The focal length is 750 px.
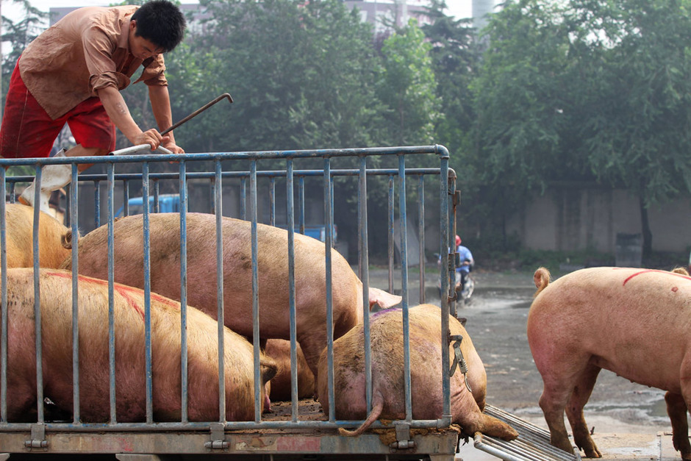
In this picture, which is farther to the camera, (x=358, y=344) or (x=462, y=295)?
(x=462, y=295)

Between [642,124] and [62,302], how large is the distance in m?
21.5

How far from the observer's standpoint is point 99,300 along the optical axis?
9.77 feet

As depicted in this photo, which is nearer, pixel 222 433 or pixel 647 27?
pixel 222 433

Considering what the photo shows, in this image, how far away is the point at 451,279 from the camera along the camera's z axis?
2.78 m

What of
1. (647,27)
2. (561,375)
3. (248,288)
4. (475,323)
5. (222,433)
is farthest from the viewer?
(647,27)

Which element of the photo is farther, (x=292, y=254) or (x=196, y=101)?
(x=196, y=101)

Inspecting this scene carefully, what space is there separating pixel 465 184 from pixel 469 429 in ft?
71.7

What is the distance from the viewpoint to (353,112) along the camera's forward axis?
79.6 ft

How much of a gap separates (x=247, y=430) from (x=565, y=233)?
22051 millimetres

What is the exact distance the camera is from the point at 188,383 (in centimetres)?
292

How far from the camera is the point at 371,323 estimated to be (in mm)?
3219

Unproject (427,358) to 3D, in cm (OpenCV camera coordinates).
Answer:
(33, 51, 302)

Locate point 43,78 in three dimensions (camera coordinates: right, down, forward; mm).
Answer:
(-1588, -799, 3941)

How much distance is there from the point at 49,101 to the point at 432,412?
259 cm

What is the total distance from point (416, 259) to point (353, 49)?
908cm

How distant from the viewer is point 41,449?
276cm

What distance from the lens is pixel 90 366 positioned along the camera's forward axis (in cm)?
292

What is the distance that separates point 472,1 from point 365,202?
44.1 m

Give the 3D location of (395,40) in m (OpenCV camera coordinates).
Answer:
(1.78, -6.69, 26.50)

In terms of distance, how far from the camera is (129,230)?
3619mm

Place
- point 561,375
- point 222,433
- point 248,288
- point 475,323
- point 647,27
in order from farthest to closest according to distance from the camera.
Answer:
point 647,27 → point 475,323 → point 561,375 → point 248,288 → point 222,433

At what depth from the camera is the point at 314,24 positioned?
84.4ft
